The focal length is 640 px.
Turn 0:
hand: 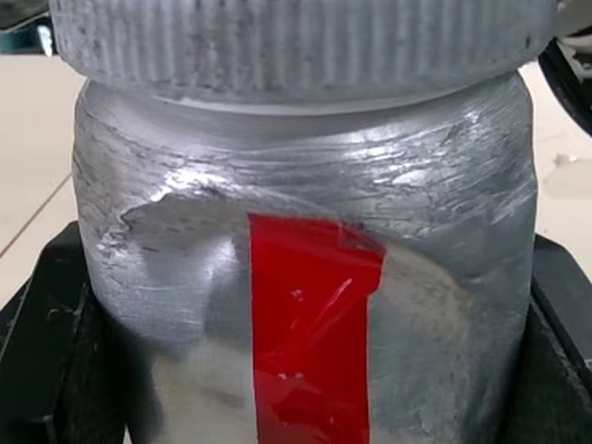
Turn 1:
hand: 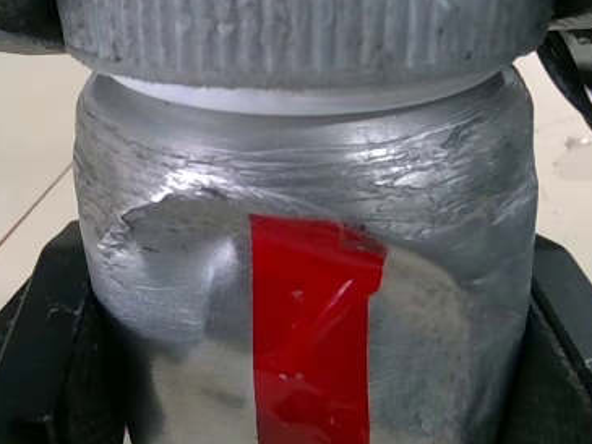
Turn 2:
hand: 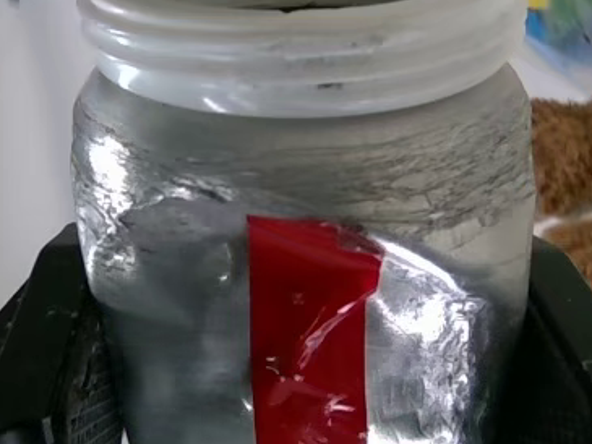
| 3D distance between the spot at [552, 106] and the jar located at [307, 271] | 315 mm |
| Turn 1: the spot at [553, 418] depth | 67 mm |
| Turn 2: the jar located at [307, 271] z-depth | 59 mm |
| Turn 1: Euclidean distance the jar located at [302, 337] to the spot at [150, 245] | 17 mm |
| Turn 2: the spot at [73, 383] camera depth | 61 mm |
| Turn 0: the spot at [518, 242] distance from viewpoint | 66 mm |
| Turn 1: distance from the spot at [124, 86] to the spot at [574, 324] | 51 mm |
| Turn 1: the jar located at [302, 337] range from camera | 61 mm |
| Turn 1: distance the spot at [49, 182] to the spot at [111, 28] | 377 mm |
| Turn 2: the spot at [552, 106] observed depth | 338 mm |
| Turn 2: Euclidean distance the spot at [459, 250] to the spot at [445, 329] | 8 mm |
